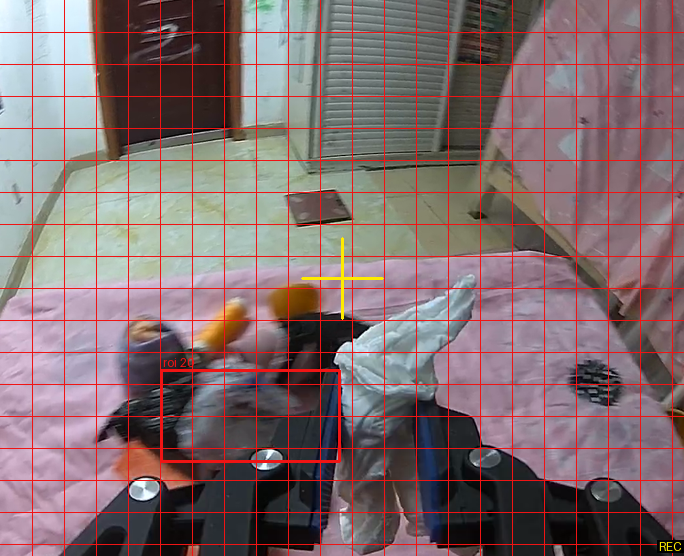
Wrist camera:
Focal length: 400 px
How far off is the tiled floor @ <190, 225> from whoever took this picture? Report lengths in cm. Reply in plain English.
170.3 cm or so.
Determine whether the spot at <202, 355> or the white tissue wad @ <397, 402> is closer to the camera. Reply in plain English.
That would be the white tissue wad @ <397, 402>.
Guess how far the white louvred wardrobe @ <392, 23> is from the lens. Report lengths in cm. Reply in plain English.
167.0 cm from the camera.
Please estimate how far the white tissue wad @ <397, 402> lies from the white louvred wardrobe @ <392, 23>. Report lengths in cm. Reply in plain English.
I get 203.8 cm.
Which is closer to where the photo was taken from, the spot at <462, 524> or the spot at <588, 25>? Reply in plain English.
The spot at <462, 524> is closest.
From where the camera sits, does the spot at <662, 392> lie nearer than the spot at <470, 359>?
Nope.
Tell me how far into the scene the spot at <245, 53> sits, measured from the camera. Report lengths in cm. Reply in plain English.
Maybe 209.7 cm.
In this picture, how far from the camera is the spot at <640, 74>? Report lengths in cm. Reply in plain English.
Depth: 96.1 cm.
